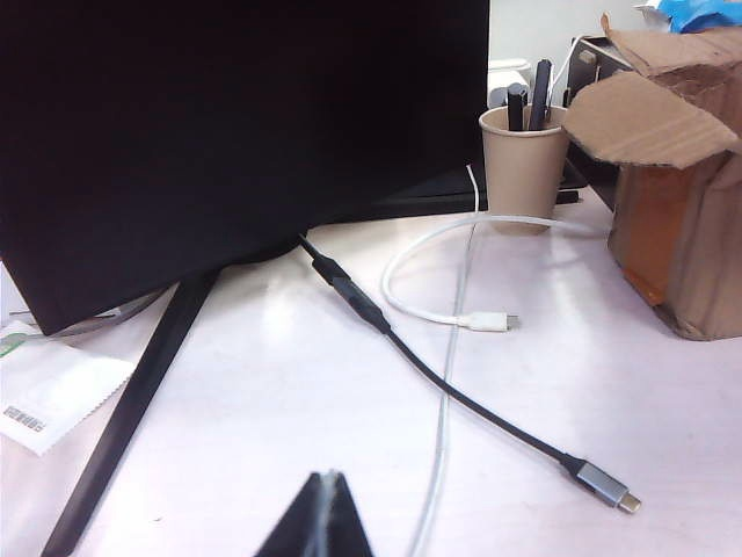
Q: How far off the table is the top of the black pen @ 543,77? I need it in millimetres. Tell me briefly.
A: It reaches 125 millimeters.
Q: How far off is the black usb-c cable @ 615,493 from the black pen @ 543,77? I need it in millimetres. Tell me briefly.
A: The distance is about 319 millimeters.
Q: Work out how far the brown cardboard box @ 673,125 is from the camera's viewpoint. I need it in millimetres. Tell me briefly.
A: Somewhere near 264 millimeters.
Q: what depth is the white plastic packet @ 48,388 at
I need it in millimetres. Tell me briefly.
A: Roughly 333 millimeters.
